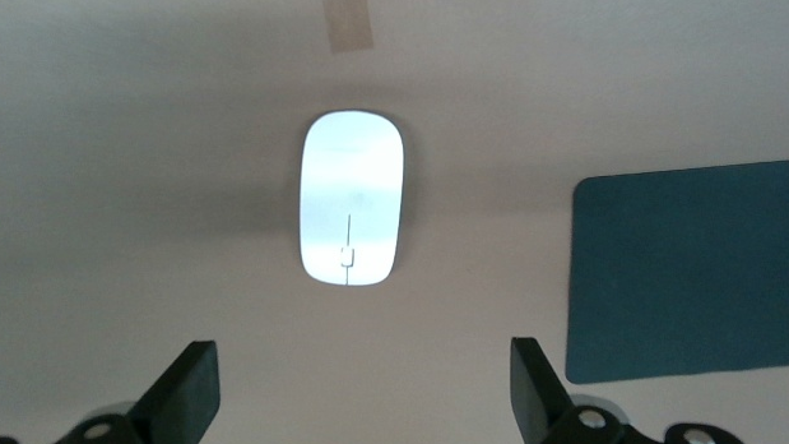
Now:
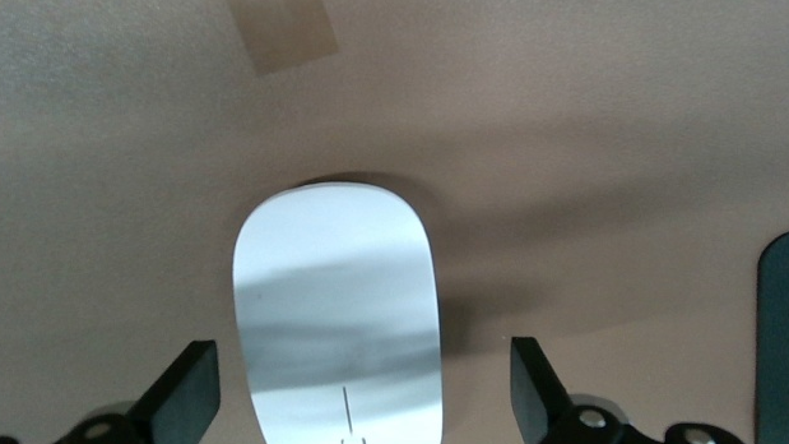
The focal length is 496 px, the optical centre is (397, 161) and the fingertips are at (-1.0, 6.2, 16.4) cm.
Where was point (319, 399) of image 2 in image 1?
[335, 225]
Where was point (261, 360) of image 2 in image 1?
[309, 197]
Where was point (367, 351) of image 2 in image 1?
[363, 201]
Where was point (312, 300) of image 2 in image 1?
[339, 170]
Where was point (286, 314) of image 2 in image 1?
[326, 174]
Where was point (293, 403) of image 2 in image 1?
[320, 222]
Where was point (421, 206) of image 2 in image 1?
[402, 131]
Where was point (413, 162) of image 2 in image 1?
[402, 107]
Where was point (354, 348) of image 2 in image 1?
[357, 195]
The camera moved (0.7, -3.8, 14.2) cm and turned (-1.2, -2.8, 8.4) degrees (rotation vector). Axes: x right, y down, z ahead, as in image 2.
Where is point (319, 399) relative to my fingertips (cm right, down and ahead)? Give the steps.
In image 1: (335, 225)
Lens distortion: small
Without the rotation = (335, 225) rotated by (1.2, 2.8, -8.4) degrees = (369, 221)
Parallax in y = 221 - 399 = -178 px
Pixels from centre = 221 - 161 = 60 px
Depth = (focal length * move down - pixels from centre * move ahead) / parallax = (496 * (-3.8) - 60 * 14.2) / (-178) = (-1884.8 - 852) / (-178) = -2736.8 / (-178) = 15.4 cm
Right of the camera = (x - centre x) * depth / focal length = (319 - 397) * 15.4 / 496 = -2.4 cm
Down from the camera = (y - centre y) * depth / focal length = (399 - 161) * 15.4 / 496 = 7.4 cm
From the fingertips = (right, down, depth) - fingertips = (-2.4, 7.4, 15.4) - (-1.0, 6.2, 16.4) = (-1.4, 1.2, -1.0) cm
Is that point where the fingertips would close? maybe
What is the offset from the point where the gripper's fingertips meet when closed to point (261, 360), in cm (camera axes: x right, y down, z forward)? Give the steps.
In image 1: (309, 197)
Lens distortion: small
Without the rotation = (309, 197) rotated by (1.2, 2.8, -8.4) degrees = (339, 197)
Parallax in y = 197 - 360 = -163 px
Pixels from centre = 197 - 161 = 36 px
Depth = (focal length * move down - pixels from centre * move ahead) / parallax = (496 * (-3.8) - 36 * 14.2) / (-163) = (-1884.8 - 511.2) / (-163) = -2396 / (-163) = 14.7 cm
Right of the camera = (x - centre x) * depth / focal length = (261 - 397) * 14.7 / 496 = -4.0 cm
Down from the camera = (y - centre y) * depth / focal length = (360 - 161) * 14.7 / 496 = 5.9 cm
From the fingertips = (right, down, depth) - fingertips = (-4.0, 5.9, 14.7) - (-1.0, 6.2, 16.4) = (-3.0, -0.3, -1.7) cm
Is that point where the fingertips would close? maybe
